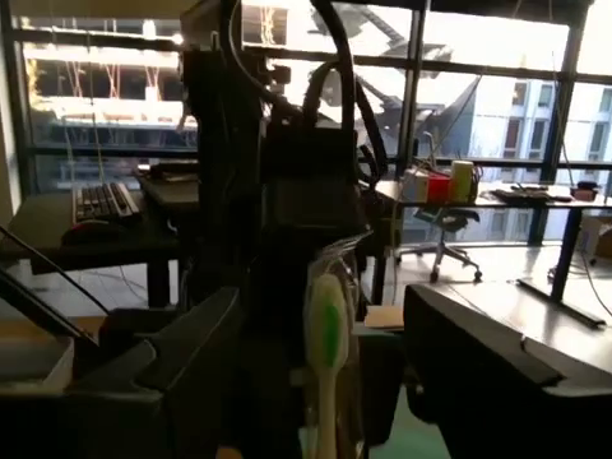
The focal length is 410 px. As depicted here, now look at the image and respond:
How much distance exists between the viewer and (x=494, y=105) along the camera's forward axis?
370.4 centimetres

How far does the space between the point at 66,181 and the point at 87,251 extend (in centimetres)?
266.5

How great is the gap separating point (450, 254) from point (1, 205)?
11.415 ft

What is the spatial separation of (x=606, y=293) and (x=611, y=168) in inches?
63.87

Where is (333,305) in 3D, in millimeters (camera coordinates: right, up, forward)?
(10, -28, 154)

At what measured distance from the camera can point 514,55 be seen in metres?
3.622

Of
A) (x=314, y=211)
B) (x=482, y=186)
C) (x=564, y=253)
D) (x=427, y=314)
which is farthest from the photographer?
(x=564, y=253)

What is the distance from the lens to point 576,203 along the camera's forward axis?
254.9 centimetres

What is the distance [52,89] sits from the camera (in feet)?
9.352

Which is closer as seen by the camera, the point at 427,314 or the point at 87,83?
the point at 427,314

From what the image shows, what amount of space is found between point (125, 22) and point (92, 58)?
34.7 centimetres

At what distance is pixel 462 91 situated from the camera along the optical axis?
3.598 metres

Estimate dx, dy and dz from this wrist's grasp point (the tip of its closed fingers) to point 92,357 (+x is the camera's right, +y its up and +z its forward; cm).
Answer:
(-27.9, -14.5, 40.4)

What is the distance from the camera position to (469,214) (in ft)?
11.384

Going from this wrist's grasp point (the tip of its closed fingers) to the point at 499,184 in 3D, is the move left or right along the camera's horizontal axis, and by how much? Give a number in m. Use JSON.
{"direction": "right", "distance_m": 1.283}

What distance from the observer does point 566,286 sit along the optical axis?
3.355 m

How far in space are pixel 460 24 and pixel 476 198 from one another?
6.031 ft

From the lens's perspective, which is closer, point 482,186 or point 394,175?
point 482,186

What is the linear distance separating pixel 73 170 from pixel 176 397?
3482 mm

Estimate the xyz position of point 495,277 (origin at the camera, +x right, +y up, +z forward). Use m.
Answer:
(1.570, -0.397, 3.481)

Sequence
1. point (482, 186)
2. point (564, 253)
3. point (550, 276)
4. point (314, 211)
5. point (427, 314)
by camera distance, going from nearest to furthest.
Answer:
1. point (427, 314)
2. point (314, 211)
3. point (482, 186)
4. point (564, 253)
5. point (550, 276)

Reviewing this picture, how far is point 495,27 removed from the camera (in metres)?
3.510

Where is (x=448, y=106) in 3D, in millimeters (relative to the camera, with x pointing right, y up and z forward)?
(1227, 1066, 3609)

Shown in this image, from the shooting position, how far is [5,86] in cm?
261.9

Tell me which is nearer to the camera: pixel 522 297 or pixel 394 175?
pixel 522 297

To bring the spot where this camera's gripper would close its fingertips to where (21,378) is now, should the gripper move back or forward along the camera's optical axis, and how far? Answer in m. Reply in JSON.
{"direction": "forward", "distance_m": 0.369}

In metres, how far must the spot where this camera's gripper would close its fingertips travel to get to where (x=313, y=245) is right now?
0.075
